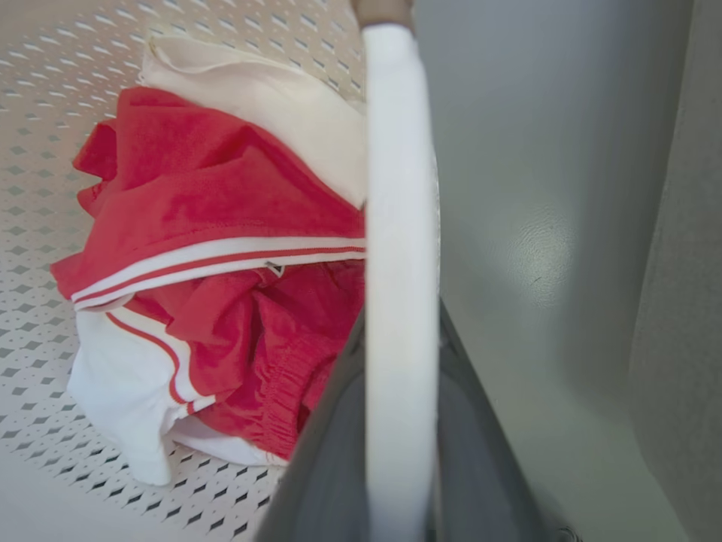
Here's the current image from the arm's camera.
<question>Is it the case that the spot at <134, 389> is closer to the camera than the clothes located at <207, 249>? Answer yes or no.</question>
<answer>No</answer>
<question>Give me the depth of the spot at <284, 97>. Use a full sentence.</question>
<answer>The camera's distance to the spot at <284, 97> comes out to 16.2 centimetres.</answer>
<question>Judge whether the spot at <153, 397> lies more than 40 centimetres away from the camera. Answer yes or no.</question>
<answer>No</answer>
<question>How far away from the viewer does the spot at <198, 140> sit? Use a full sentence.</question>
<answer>Judging by eye, the spot at <198, 140> is 15.4 centimetres from the camera.</answer>
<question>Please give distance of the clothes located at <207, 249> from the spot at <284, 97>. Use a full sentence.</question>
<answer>A string stretched from the clothes located at <207, 249> to the spot at <284, 97> would measure 7.6 centimetres.</answer>
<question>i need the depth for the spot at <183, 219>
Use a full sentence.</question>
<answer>The spot at <183, 219> appears at a camera distance of 13.6 centimetres.</answer>
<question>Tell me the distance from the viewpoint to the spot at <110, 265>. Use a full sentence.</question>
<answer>The spot at <110, 265> lies at roughly 14.3 centimetres from the camera.</answer>
